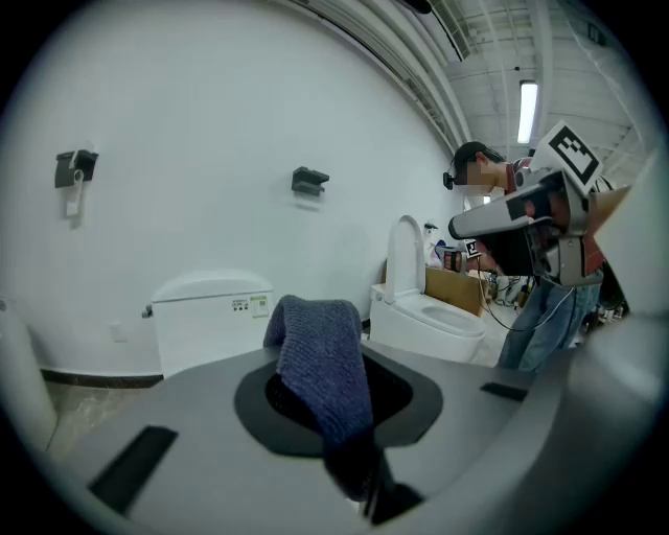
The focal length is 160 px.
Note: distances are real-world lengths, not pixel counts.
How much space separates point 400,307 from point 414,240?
0.516 m

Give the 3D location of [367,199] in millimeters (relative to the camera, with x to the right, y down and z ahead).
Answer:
(236, -482, 1092)

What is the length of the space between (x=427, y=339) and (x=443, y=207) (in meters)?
2.435

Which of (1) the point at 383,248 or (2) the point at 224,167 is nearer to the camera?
(2) the point at 224,167

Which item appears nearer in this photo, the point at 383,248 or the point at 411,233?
the point at 411,233

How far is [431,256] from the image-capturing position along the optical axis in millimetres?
1309

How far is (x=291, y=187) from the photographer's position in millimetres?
742

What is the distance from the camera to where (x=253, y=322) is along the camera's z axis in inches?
17.52

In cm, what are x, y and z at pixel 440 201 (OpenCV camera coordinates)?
(164.7, -99.7, 210.0)

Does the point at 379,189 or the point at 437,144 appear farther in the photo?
the point at 437,144

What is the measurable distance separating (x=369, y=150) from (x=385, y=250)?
2.677 feet

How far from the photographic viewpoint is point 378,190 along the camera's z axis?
115.7 centimetres

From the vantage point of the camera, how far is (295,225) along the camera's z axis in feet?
2.619

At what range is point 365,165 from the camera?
3.351 feet

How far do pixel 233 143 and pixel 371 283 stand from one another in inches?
50.86

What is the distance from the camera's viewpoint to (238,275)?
0.437 m

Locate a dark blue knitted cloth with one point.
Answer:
(320, 362)

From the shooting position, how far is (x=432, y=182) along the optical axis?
5.932 feet
